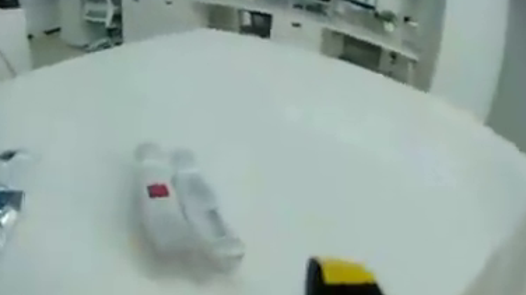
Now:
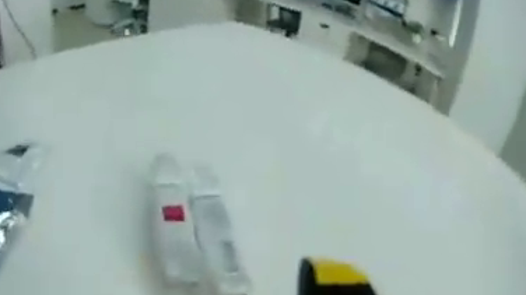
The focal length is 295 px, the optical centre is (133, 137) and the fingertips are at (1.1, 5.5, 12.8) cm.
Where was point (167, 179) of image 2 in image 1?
[151, 164]
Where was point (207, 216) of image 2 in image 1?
[192, 191]
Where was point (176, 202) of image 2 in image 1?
[160, 181]
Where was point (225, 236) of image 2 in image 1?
[210, 206]
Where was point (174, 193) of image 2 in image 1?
[158, 174]
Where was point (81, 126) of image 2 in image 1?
[66, 130]
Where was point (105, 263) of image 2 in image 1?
[97, 245]
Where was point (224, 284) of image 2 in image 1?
[216, 249]
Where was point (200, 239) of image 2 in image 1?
[187, 212]
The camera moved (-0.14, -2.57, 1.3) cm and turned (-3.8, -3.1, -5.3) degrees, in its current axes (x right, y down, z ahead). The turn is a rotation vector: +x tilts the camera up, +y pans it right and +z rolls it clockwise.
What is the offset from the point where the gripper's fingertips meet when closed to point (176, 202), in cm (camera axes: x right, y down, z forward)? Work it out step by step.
In image 1: (160, 181)
Lens distortion: small
With the camera's turn undone = (160, 181) rotated by (3.8, 3.1, 5.3) degrees = (173, 164)
Shift in y = 164 - 202 = -38 px
Pixels from centre = 164 - 137 = 27 px
Depth = (focal length * move down - pixels from centre * move ahead) / shift = (295 * (-2.57) - 27 * 1.3) / (-38) = (-758.15 - 35.1) / (-38) = -793.25 / (-38) = 20.9 cm
Right of the camera = (x - centre x) * depth / focal length = (176 - 133) * 20.9 / 295 = 3.0 cm
Down from the camera = (y - centre y) * depth / focal length = (202 - 137) * 20.9 / 295 = 4.6 cm
From the fingertips = (right, down, depth) - fingertips = (3.0, 4.6, 20.9) - (1.1, 5.5, 12.8) = (1.9, -0.9, 8.1) cm
Between the fingers? no
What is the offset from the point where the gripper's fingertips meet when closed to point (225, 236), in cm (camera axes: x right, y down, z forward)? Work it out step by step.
In image 1: (210, 206)
Lens distortion: too large to triangulate
Depth ≈ 18.1 cm
Right of the camera ≈ 6.1 cm
Down from the camera ≈ 6.6 cm
From the fingertips = (right, down, depth) - fingertips = (6.1, 6.6, 18.1) - (1.1, 5.5, 12.8) = (5.0, 1.1, 5.3) cm
Between the fingers? no
